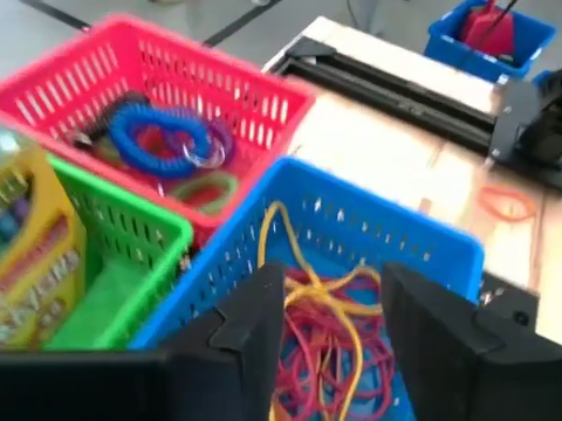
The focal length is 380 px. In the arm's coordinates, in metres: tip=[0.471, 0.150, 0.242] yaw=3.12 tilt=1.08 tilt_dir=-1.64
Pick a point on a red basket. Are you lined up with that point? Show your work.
Red basket: at (129, 56)
Where the gripper would land if lowered straight down: (306, 378)
Offset right in the image: about -0.126 m
Offset up in the image: about 0.198 m
Image right, in the arm's axes = (cos(yaw), sin(yaw)) = (cos(3.12), sin(3.12)) = (-1.000, 0.022)
Image up, in the arm's axes = (-sin(yaw), cos(yaw)) = (-0.022, -1.000)
Move = offset right * image right + offset up * image up = -0.126 * (-1.000, 0.022) + 0.198 * (-0.022, -1.000) = (0.122, -0.201) m
Target = tip + move = (0.471, 0.150) + (0.122, -0.201) = (0.593, -0.051) m
Distance to move = sqrt(0.122^2 + (-0.201)^2) = 0.235 m
Lined up (within 0.02 m)? 0.235 >= 0.02, so no
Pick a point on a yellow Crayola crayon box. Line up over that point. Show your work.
Yellow Crayola crayon box: at (5, 235)
Where the gripper would land if lowered straight down: (306, 378)
Offset right in the image: about -0.116 m
Offset up in the image: about 0.027 m
Image right, in the arm's axes = (cos(yaw), sin(yaw)) = (cos(3.12), sin(3.12)) = (-1.000, 0.022)
Image up, in the arm's axes = (-sin(yaw), cos(yaw)) = (-0.022, -1.000)
Move = offset right * image right + offset up * image up = -0.116 * (-1.000, 0.022) + 0.027 * (-0.022, -1.000) = (0.115, -0.030) m
Target = tip + move = (0.471, 0.150) + (0.115, -0.030) = (0.586, 0.120) m
Distance to move = sqrt(0.115^2 + (-0.030)^2) = 0.119 m
Lined up to begin with (within 0.02 m)? 0.119 >= 0.02, so no
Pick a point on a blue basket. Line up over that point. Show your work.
Blue basket: at (353, 228)
Where the gripper would land if lowered straight down: (306, 378)
Offset right in the image: about 0.024 m
Offset up in the image: about 0.074 m
Image right, in the arm's axes = (cos(yaw), sin(yaw)) = (cos(3.12), sin(3.12)) = (-1.000, 0.022)
Image up, in the arm's axes = (-sin(yaw), cos(yaw)) = (-0.022, -1.000)
Move = offset right * image right + offset up * image up = 0.024 * (-1.000, 0.022) + 0.074 * (-0.022, -1.000) = (-0.026, -0.073) m
Target = tip + move = (0.471, 0.150) + (-0.026, -0.073) = (0.445, 0.077) m
Distance to move = sqrt((-0.026)^2 + (-0.073)^2) = 0.077 m
Lined up to begin with (within 0.02 m)? 0.077 >= 0.02, so no
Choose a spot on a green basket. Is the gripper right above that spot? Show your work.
Green basket: at (139, 235)
Where the gripper would land if lowered straight down: (306, 378)
Offset right in the image: about -0.083 m
Offset up in the image: about 0.056 m
Image right, in the arm's axes = (cos(yaw), sin(yaw)) = (cos(3.12), sin(3.12)) = (-1.000, 0.022)
Image up, in the arm's axes = (-sin(yaw), cos(yaw)) = (-0.022, -1.000)
Move = offset right * image right + offset up * image up = -0.083 * (-1.000, 0.022) + 0.056 * (-0.022, -1.000) = (0.082, -0.058) m
Target = tip + move = (0.471, 0.150) + (0.082, -0.058) = (0.553, 0.092) m
Distance to move = sqrt(0.082^2 + (-0.058)^2) = 0.100 m
Lined up (within 0.02 m)? 0.100 >= 0.02, so no
